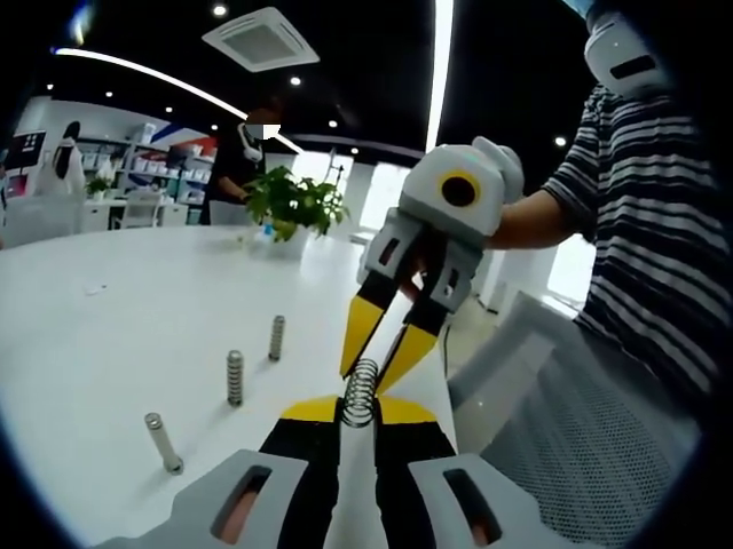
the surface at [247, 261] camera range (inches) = 26.3
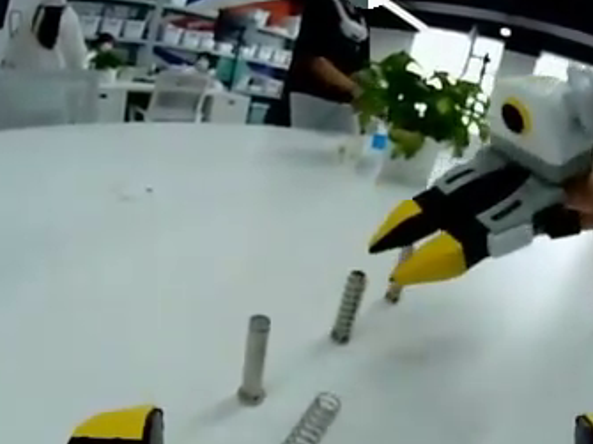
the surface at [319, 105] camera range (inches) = 59.3
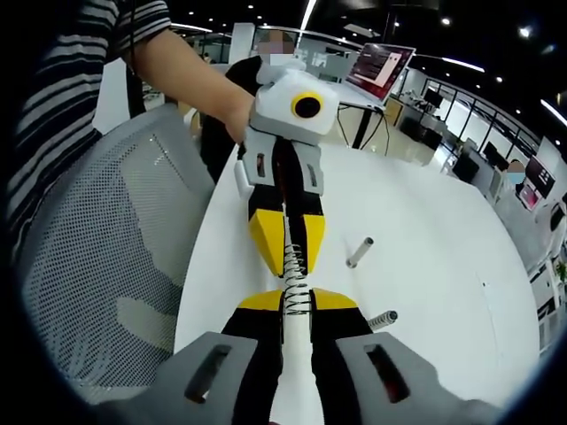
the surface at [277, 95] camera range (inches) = 5.3
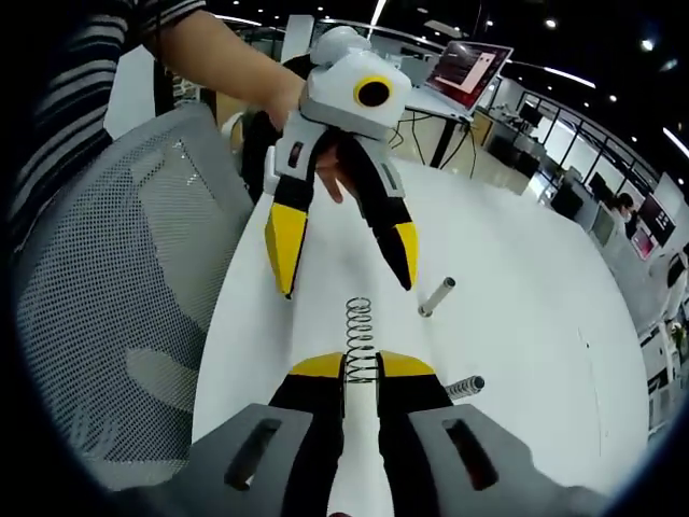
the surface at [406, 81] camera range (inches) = 4.9
